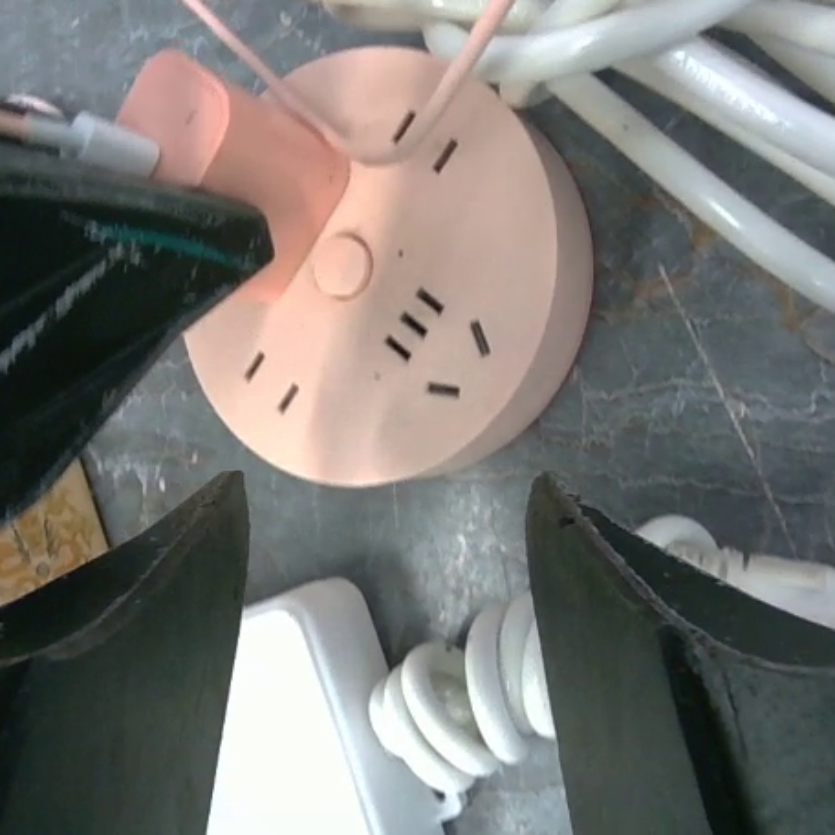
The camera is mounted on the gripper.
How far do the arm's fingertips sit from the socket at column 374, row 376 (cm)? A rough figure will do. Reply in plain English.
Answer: My estimate: 4 cm.
